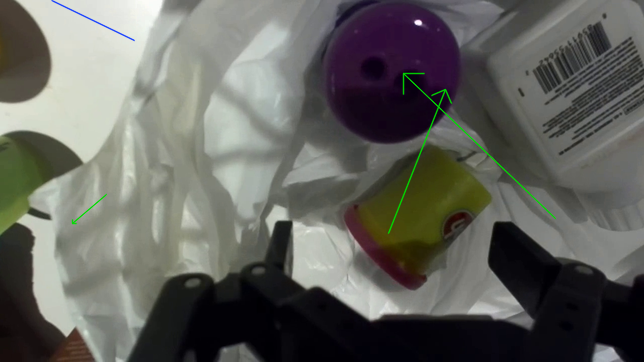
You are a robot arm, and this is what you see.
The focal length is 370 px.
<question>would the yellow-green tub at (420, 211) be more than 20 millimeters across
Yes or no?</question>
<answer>Yes</answer>
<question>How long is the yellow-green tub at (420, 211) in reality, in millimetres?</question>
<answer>56 millimeters</answer>
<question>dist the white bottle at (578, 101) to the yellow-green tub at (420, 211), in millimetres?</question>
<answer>74 millimeters</answer>
